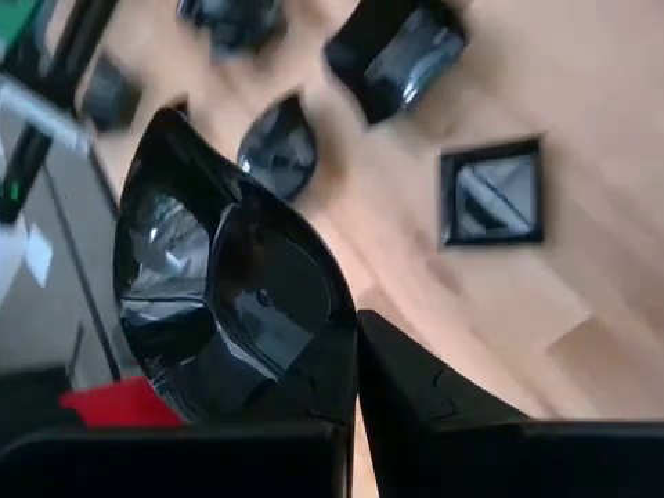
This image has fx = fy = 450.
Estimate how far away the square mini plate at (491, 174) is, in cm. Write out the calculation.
Actual span ~ 5.8 cm
Edge pixels: (442, 193), (541, 190)
Span in pixels = sqrt((541 - 442)**2 + (193 - 190)**2) = 99 px
Depth = focal length * actual span / span in pixels = 450 * 5.8 / 99 = 26.4 cm
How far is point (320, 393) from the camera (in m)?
0.065
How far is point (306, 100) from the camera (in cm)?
37.3
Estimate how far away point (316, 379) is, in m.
0.069
